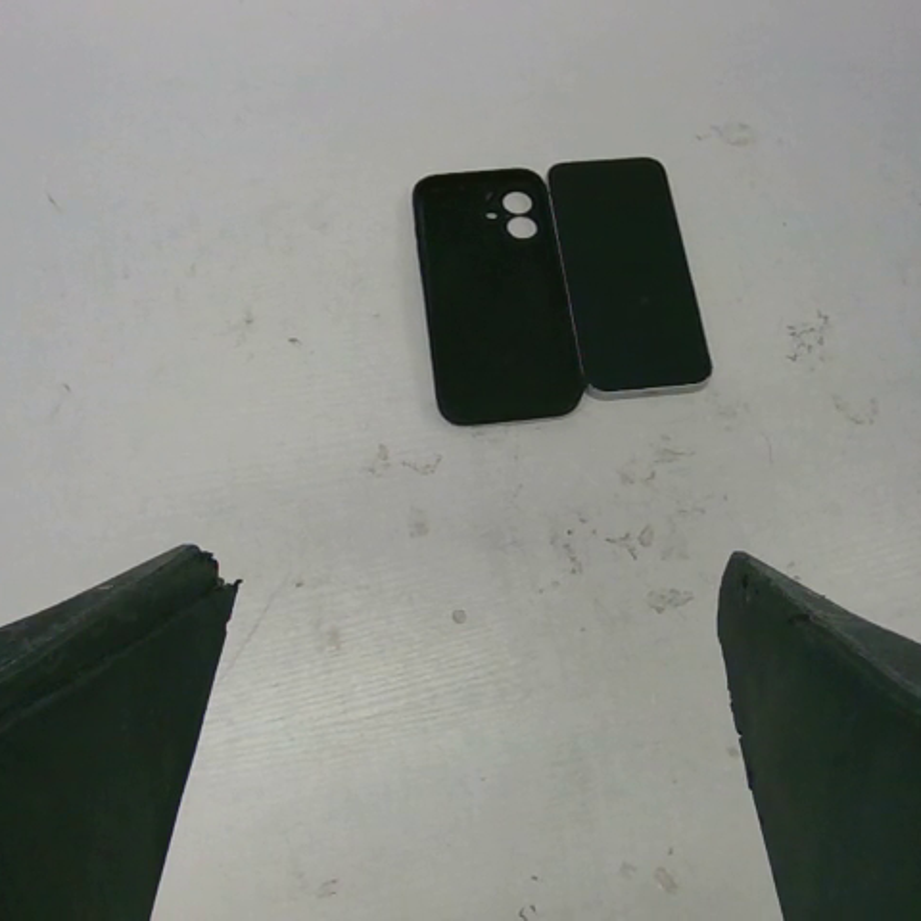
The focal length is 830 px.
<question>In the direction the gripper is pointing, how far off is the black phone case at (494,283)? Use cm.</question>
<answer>The gripper's remaining advance to be level with the black phone case at (494,283) is 28.2 cm.</answer>
